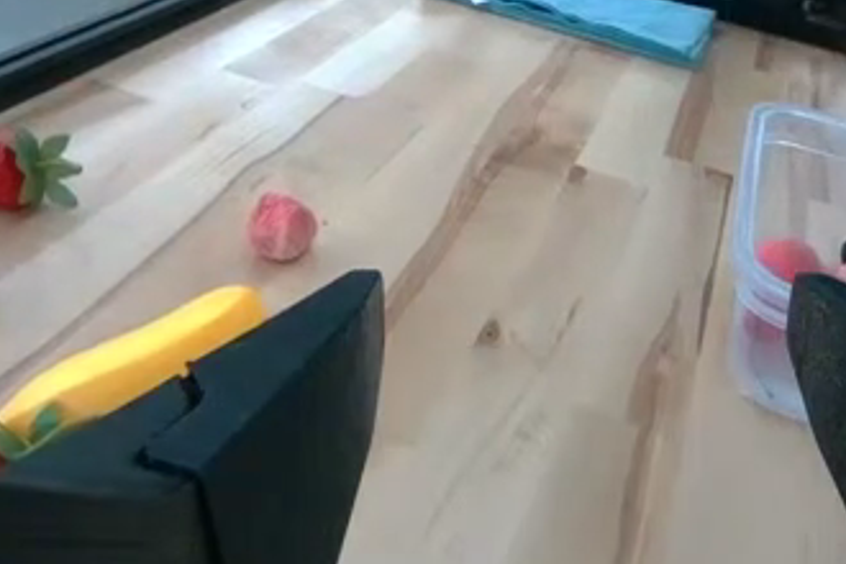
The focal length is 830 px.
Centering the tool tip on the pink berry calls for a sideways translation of 0.11 meters to the left.
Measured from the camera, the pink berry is 0.36 meters away.
